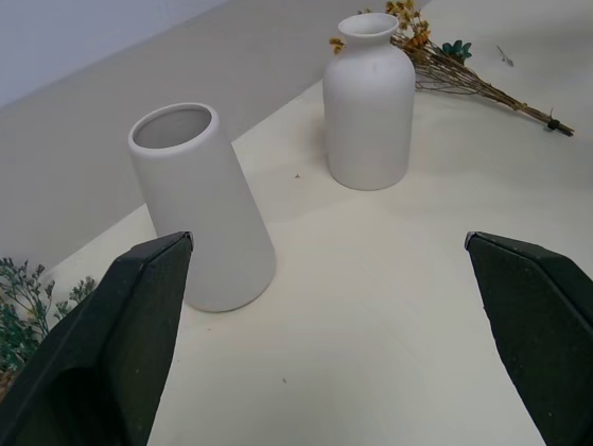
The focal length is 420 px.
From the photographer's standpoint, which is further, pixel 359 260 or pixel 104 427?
pixel 359 260

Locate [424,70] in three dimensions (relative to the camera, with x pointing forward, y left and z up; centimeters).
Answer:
(48.5, -15.0, 17.8)

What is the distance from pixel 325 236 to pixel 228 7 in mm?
629

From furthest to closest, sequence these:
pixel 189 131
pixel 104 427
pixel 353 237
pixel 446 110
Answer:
1. pixel 446 110
2. pixel 353 237
3. pixel 189 131
4. pixel 104 427

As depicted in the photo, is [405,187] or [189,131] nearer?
[189,131]

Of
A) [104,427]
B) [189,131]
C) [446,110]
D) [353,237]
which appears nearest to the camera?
[104,427]

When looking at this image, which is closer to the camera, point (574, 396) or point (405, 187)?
point (574, 396)

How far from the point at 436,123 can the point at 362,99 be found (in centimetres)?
15.6

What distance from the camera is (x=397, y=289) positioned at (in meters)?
0.305

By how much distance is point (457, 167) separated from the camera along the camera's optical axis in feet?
1.271

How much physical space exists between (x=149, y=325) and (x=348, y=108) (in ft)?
0.918

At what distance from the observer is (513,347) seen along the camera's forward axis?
3.40 inches

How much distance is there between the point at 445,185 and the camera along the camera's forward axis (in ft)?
1.223

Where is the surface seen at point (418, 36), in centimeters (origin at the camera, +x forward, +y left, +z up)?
(46.9, -13.8, 21.1)

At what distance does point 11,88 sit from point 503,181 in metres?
0.662

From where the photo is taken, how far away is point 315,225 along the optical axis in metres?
0.359

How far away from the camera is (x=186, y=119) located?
9.88 inches

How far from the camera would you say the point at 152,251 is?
84mm

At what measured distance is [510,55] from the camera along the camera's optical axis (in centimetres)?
51.6

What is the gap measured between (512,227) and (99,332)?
1.099 ft

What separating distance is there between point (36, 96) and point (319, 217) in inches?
20.64

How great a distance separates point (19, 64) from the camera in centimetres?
59.1

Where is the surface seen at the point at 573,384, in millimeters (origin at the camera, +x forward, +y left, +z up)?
(68, -45, -26)
